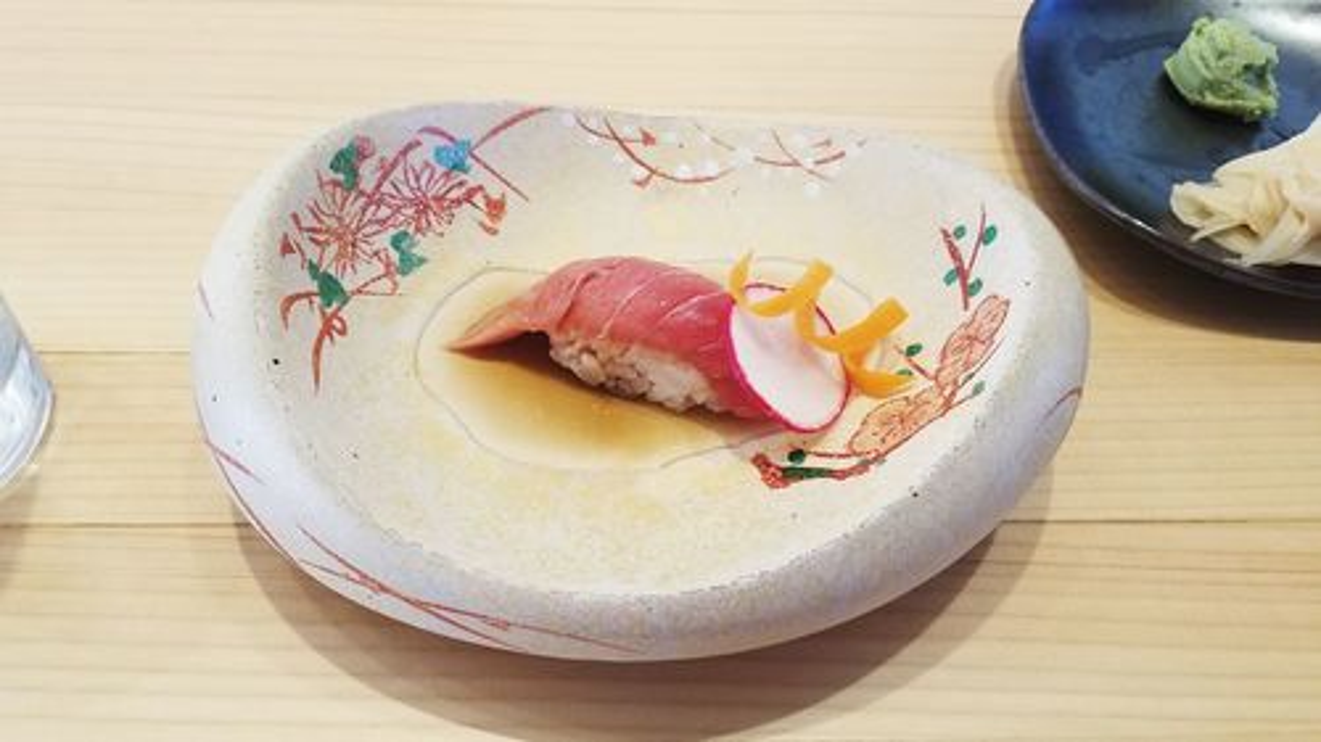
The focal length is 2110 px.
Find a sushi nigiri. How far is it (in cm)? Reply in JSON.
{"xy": [698, 336], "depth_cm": 43.8}
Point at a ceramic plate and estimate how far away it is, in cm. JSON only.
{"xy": [598, 468], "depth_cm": 43.0}
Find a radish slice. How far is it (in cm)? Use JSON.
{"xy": [785, 365], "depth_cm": 43.7}
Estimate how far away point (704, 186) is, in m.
0.492
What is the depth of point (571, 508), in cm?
41.9
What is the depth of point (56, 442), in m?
0.446
